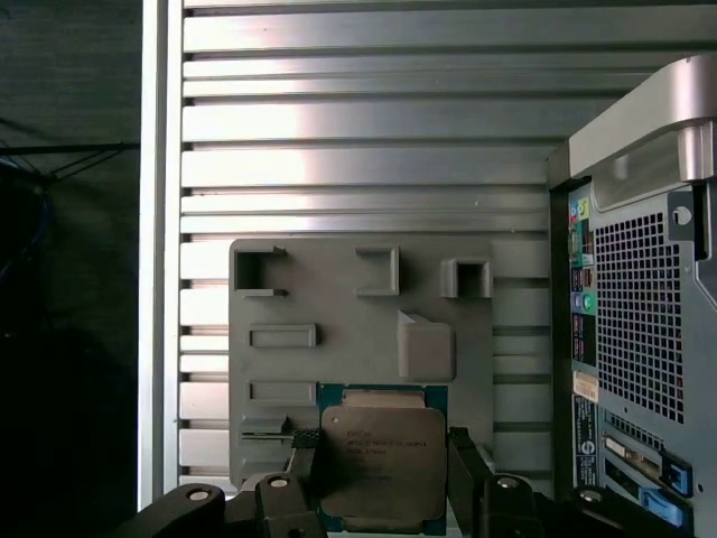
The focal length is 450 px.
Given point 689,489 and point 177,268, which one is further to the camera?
point 177,268

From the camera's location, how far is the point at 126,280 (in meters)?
1.252

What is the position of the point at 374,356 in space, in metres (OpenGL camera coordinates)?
(0.015, -0.069, -0.367)

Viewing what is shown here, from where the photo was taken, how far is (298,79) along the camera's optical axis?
38.4 centimetres

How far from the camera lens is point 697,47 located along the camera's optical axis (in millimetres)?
369

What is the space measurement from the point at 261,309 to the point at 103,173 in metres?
1.153

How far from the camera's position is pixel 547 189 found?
1.219ft

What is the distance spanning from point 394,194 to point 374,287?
0.265 ft

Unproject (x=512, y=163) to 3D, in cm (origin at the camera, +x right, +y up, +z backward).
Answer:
(13.1, 9.3, -37.3)

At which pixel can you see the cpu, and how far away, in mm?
[382,461], 151 mm

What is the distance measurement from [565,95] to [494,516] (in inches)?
14.68

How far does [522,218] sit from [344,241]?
0.494ft

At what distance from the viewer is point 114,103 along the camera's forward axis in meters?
1.282

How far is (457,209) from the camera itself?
0.374m

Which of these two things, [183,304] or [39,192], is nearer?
[183,304]

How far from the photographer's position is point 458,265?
0.335m

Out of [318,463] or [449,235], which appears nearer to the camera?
[318,463]

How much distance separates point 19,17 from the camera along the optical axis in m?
1.309
